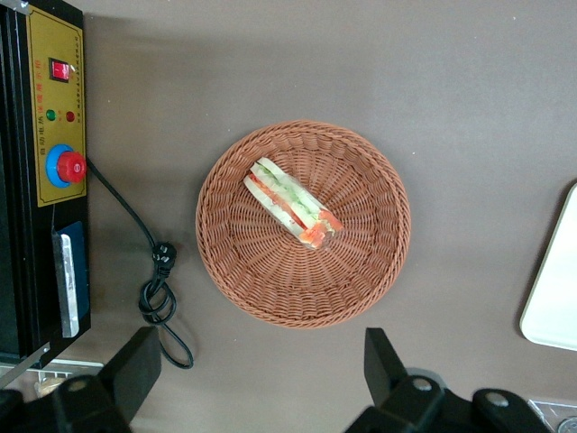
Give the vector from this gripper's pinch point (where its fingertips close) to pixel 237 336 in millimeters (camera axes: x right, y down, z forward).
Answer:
(-77, 141, 421)

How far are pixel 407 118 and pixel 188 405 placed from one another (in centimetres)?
60.1

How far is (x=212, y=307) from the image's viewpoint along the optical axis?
574mm

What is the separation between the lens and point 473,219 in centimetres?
51.4

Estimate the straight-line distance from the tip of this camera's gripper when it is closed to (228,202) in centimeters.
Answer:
36.3

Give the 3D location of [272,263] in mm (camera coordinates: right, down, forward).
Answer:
(-28, 65, 535)

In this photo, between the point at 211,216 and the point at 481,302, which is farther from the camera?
the point at 481,302

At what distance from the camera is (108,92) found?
1.660 ft

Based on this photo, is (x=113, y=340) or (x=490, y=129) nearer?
(x=490, y=129)

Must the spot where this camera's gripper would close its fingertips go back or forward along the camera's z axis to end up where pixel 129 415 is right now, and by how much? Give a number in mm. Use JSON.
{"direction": "back", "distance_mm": 44}

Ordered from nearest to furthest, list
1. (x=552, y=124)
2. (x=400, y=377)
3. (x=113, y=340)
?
(x=400, y=377) → (x=552, y=124) → (x=113, y=340)

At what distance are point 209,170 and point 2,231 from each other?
0.259 m

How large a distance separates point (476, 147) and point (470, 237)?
0.132 metres

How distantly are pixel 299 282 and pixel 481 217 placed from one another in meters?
0.287

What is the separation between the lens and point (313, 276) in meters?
0.535

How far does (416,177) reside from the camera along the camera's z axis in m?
0.505

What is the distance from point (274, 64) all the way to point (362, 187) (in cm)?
21.1

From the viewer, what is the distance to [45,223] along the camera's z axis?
1.455 feet

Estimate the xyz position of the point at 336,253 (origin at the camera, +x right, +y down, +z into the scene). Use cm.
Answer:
(6.8, 4.9, 52.5)

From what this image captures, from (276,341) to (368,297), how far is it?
0.605 ft

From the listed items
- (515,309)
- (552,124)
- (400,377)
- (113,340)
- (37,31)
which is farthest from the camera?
(113,340)

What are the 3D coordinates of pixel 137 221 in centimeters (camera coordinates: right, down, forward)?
(-23.9, 0.0, 54.3)

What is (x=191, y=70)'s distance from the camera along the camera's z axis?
19.39 inches

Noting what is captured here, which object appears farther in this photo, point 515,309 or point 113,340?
point 113,340

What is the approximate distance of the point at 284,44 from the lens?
0.477 m

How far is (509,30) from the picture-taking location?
1.494ft

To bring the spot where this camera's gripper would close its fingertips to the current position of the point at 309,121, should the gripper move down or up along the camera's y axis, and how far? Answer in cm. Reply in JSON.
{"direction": "up", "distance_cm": 18.0}
